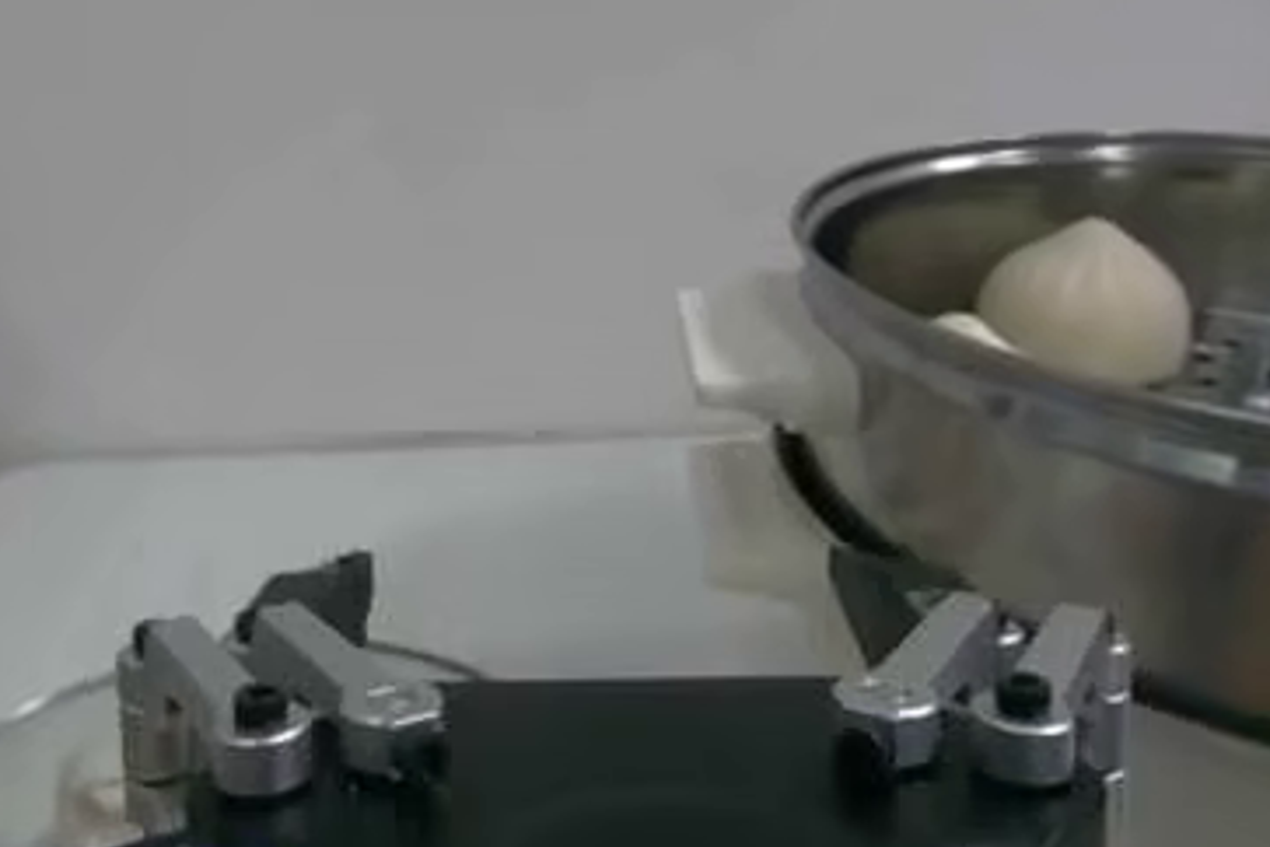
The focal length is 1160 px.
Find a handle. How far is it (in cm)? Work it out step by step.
Position in the image: (771, 372)
Endpoints: (690, 374), (834, 345)
Size in the image = √((834 - 690)² + (374 - 345)²) = 147 px
True size ≈ 4.1 cm
Distance from the camera = focal length · true size / size in the image = 1160 · 4.1 / 147 = 32.4 cm
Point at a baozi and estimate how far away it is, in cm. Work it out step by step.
Position in the image: (1082, 295)
Endpoints: (1016, 249), (1176, 369)
Size in the image = √((1176 - 1016)² + (369 - 249)²) = 200 px
True size ≈ 6.8 cm
Distance from the camera = focal length · true size / size in the image = 1160 · 6.8 / 200 = 39.4 cm
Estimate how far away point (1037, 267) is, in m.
0.42
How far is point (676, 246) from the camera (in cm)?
67.8
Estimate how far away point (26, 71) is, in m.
0.63
